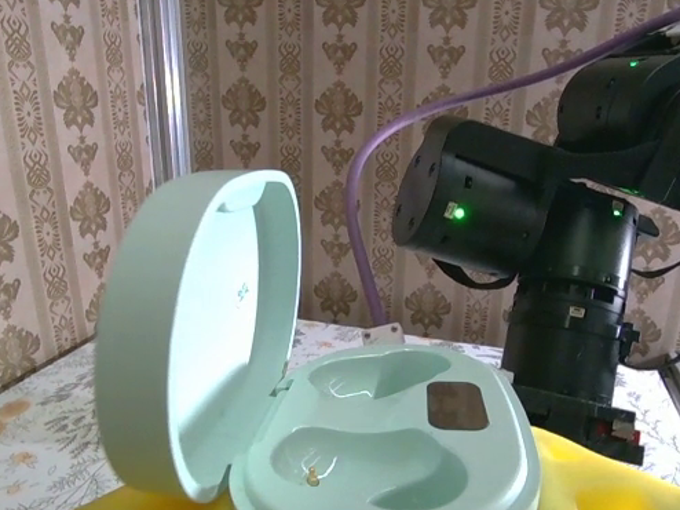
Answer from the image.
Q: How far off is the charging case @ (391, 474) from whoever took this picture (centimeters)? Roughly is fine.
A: Around 7 cm
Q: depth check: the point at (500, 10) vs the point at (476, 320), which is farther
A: The point at (476, 320)
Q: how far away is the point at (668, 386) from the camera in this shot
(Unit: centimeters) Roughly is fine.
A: Around 62 cm
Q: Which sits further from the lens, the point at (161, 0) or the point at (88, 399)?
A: The point at (161, 0)
